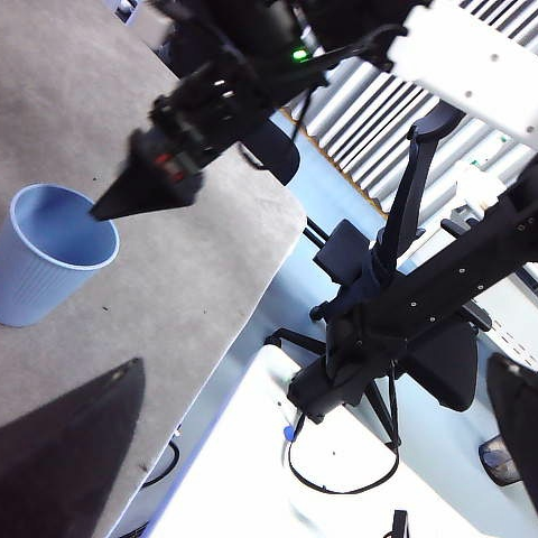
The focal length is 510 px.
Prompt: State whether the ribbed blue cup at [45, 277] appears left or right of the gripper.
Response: left

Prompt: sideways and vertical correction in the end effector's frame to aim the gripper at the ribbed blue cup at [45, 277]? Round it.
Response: left: 20 centimeters; down: 7 centimeters

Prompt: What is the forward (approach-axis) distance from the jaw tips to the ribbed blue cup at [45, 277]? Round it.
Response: 25 centimeters

